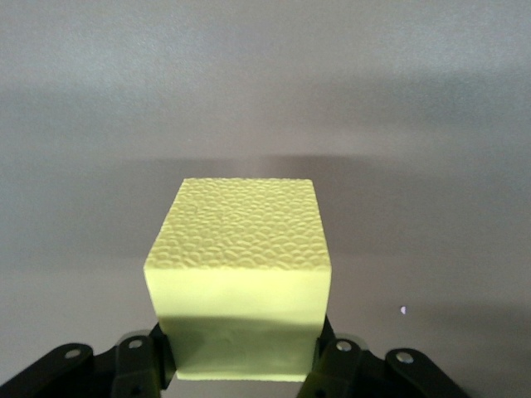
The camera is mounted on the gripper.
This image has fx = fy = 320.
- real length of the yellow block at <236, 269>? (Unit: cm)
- 8.5 cm
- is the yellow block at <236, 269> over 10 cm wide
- no
